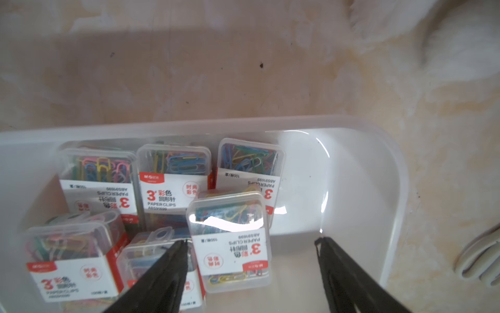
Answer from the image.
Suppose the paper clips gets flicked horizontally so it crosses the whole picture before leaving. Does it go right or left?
right

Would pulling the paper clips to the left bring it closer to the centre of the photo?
no

